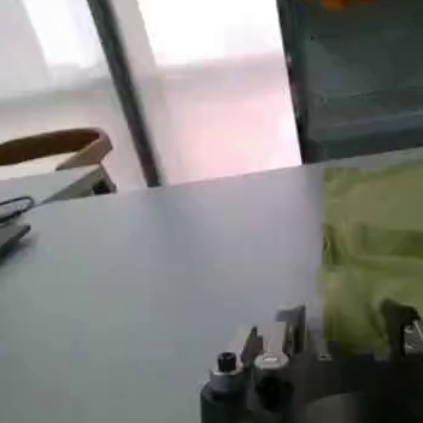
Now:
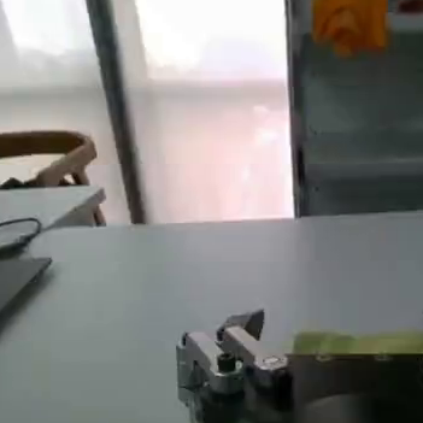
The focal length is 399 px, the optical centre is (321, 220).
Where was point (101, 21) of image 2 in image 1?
[102, 13]
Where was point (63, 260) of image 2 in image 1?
[41, 230]
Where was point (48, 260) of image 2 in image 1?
[25, 229]
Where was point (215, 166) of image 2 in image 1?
[228, 147]
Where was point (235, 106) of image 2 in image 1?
[241, 83]
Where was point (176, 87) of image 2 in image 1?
[181, 71]
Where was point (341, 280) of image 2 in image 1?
[310, 217]
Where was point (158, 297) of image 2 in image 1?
[124, 249]
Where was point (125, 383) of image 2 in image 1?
[71, 324]
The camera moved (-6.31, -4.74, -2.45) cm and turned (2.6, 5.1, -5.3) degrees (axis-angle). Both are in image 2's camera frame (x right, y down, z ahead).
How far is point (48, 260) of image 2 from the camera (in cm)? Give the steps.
Match in image 1: (25, 229)
Lens distortion: too large to triangulate
Estimated depth: about 41.2 cm
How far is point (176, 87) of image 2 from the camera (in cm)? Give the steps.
Match in image 1: (181, 71)
Lens distortion: small
With the camera's turn undone = (181, 71) rotated by (-2.6, -5.1, 5.3) degrees = (157, 73)
Parallax in x = 157 - 176 = -19 px
Pixels from centre = 157 - 321 = -164 px
Depth = (focal length * move right - pixels from centre * move ahead) / parallax = (399 * (-6.31) - (-164) * (-2.45)) / (-19) = (-2517.69 - 401.8) / (-19) = -2919.49 / (-19) = 153.7 cm
